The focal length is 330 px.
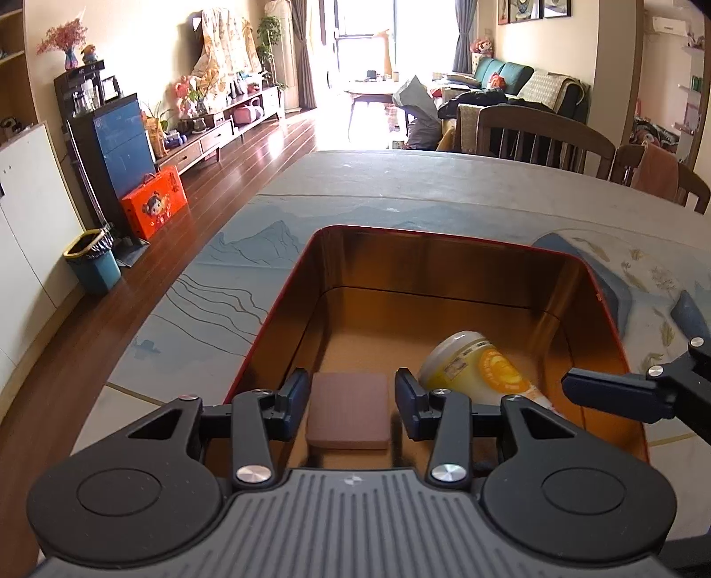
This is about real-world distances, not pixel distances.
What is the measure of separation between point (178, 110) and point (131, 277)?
5.789 feet

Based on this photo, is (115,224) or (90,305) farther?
(115,224)

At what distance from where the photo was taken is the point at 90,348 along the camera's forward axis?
115.6cm

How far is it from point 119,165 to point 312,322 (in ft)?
6.699

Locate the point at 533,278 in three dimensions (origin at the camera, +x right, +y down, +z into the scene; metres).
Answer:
(0.121, -0.013, 0.199)

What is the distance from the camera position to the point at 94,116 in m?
1.209

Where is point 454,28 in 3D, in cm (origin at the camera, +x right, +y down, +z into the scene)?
(132.8, -350.6, 313.4)

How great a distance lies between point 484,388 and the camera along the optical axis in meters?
0.134

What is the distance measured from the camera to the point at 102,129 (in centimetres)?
129.4

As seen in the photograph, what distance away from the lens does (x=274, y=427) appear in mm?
101

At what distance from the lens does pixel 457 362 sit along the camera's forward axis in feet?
0.478

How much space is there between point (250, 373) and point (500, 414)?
0.103m

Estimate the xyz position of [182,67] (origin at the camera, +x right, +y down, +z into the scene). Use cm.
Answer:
(-153.6, -207.0, 218.2)

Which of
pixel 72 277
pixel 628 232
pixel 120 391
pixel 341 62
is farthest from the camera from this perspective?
pixel 341 62

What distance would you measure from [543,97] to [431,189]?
1948mm

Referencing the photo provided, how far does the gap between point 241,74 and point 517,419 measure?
3.970m

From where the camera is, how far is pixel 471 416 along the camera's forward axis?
0.087m

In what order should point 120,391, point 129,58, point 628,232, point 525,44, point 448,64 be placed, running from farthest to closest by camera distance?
1. point 448,64
2. point 525,44
3. point 129,58
4. point 628,232
5. point 120,391

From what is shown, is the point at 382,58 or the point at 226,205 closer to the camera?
the point at 226,205

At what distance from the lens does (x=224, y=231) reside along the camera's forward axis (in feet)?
1.112

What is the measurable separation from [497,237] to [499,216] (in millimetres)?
48

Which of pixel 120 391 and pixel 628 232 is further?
pixel 628 232

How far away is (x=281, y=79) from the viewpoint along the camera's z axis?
360.2cm
